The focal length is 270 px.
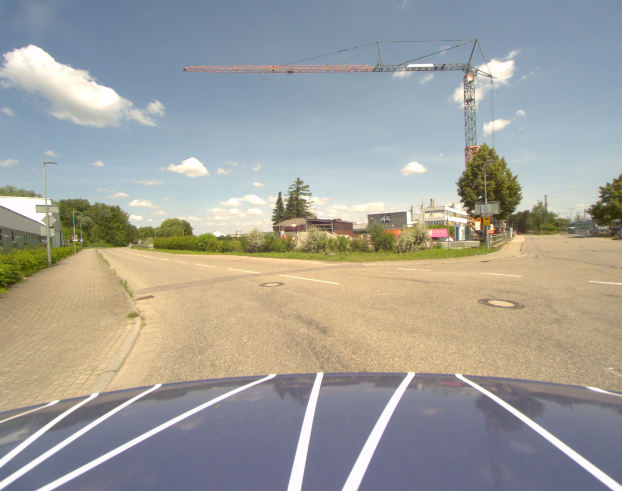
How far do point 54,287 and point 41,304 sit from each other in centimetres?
377

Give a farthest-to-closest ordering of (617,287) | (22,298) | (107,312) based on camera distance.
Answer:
(22,298) > (617,287) > (107,312)

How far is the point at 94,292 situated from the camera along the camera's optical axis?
8.91m

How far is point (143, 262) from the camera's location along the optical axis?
22102mm

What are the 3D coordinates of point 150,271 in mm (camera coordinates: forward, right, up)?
(15052, -8709, -1418)

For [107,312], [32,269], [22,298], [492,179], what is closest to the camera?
[107,312]

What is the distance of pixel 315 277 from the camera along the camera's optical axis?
10.7 m

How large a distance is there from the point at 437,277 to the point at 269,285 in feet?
19.5

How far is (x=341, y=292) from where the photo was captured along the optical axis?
25.2 ft

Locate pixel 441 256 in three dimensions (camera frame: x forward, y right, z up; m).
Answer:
(16.31, 8.04, -0.68)

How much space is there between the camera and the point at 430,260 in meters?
15.1

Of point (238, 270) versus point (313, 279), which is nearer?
point (313, 279)

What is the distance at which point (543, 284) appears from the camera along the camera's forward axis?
25.0 feet

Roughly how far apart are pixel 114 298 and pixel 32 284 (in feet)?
19.2

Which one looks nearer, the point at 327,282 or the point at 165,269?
the point at 327,282

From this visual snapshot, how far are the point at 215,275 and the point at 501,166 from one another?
31.7 meters

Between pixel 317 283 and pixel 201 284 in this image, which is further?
pixel 201 284

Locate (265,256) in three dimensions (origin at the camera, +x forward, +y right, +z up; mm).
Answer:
(24060, -3972, -985)

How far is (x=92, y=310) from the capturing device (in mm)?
6607

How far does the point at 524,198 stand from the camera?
27184 millimetres

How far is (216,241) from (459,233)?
95.5 ft

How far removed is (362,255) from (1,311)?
1765 cm

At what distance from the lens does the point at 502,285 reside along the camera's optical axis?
7.79 m
